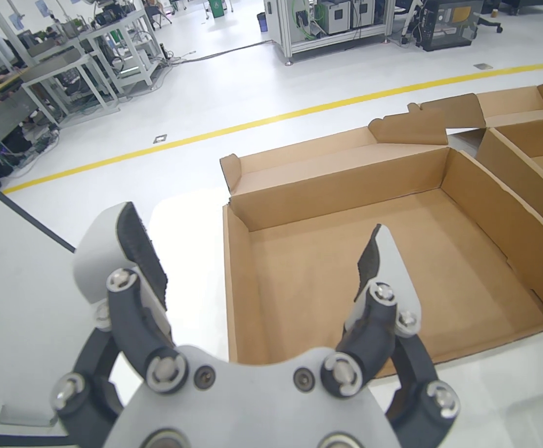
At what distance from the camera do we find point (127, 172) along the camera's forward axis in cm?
185.6

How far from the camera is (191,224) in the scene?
40.2 centimetres

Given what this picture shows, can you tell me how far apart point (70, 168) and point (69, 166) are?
54mm

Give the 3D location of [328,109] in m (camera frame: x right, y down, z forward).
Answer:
(0.468, -0.936, 1.894)

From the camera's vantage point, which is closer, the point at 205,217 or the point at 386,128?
the point at 205,217

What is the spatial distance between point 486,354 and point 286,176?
12.10 inches

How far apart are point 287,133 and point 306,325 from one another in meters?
1.72

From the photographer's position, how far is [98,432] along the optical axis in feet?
0.17

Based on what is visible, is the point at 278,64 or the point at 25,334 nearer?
the point at 25,334

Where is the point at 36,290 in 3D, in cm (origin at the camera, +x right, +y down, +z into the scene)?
(-45.5, 13.1, 40.1)

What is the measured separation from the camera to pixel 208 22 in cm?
477.0

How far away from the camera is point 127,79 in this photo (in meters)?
2.87

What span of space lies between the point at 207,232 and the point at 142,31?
453.0 cm

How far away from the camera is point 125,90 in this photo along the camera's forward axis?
307.0cm

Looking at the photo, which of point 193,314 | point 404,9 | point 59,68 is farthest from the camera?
point 404,9

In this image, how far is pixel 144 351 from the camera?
65 mm

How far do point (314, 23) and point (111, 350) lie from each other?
3312 mm

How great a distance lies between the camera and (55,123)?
284.6cm

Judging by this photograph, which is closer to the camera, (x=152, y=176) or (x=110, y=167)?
(x=152, y=176)

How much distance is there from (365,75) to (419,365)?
2652 mm

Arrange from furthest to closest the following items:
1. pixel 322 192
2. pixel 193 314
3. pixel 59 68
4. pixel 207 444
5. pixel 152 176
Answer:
1. pixel 59 68
2. pixel 152 176
3. pixel 322 192
4. pixel 193 314
5. pixel 207 444

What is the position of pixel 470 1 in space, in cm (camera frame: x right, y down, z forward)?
(192.2, -211.2, 200.8)

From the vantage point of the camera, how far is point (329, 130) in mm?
1709
